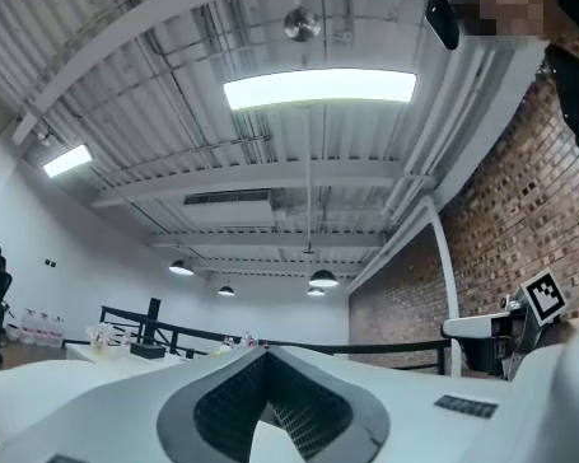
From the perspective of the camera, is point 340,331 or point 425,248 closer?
point 425,248

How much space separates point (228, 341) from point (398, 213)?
2.56 meters

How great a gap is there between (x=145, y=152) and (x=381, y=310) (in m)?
5.05

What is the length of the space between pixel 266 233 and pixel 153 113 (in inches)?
118.02

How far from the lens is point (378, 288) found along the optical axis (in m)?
3.99

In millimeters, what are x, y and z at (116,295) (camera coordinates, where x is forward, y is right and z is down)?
(3174, -3838, 1408)

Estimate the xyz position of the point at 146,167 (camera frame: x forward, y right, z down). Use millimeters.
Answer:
(2386, -2116, -1005)

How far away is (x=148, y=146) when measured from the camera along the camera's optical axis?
6.785ft

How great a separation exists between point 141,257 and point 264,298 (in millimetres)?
3567

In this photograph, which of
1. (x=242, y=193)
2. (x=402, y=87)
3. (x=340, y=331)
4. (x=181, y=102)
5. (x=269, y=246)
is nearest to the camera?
(x=402, y=87)

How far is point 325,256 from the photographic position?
5.18 m

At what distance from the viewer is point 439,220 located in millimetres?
1892

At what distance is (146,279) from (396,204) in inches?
223.78

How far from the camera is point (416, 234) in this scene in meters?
2.60

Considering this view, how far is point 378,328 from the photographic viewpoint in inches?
147.73

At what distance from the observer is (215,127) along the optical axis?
1.93 m

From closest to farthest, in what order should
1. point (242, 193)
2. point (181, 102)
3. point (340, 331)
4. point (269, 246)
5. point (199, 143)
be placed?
point (181, 102) → point (199, 143) → point (242, 193) → point (269, 246) → point (340, 331)

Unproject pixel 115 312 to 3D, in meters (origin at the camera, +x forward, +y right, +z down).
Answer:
(1.993, -2.500, 1.154)

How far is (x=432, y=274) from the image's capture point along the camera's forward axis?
2.18 metres

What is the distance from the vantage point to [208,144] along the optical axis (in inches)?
83.66

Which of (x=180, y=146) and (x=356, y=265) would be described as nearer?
(x=180, y=146)

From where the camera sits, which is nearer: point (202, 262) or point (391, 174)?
point (391, 174)

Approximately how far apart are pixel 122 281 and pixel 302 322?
15.761 feet
